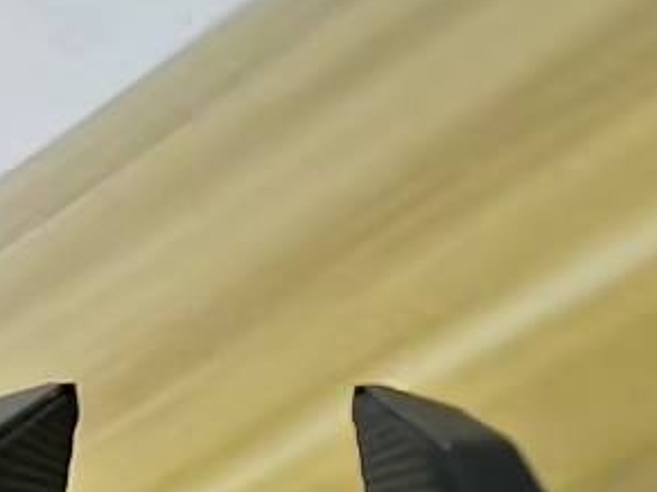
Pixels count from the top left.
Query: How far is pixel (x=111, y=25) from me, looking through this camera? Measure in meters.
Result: 0.527 meters
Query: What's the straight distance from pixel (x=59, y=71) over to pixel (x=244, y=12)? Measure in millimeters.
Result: 154 millimeters
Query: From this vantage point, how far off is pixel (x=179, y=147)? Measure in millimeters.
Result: 447 millimeters
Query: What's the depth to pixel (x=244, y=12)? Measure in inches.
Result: 22.3 inches
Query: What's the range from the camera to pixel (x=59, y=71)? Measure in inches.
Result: 20.7 inches
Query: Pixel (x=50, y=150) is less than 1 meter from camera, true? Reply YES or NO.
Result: YES
